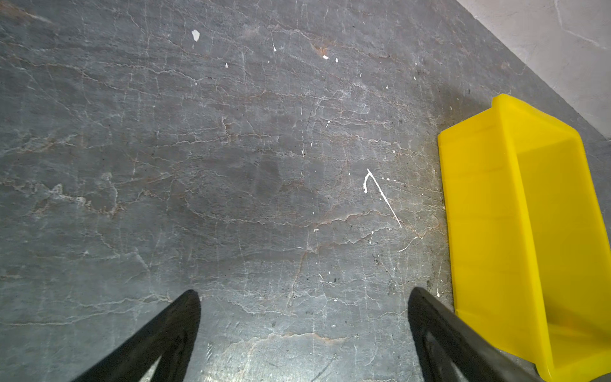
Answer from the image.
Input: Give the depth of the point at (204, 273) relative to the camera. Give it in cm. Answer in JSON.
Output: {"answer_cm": 15.7}
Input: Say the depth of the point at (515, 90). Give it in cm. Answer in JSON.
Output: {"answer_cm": 39.6}
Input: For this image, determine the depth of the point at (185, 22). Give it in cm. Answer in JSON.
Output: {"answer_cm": 18.7}
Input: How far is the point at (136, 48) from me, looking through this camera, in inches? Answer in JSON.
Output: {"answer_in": 6.6}
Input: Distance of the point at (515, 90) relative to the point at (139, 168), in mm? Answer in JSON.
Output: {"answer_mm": 585}
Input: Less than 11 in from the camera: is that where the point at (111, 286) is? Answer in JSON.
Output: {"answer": true}
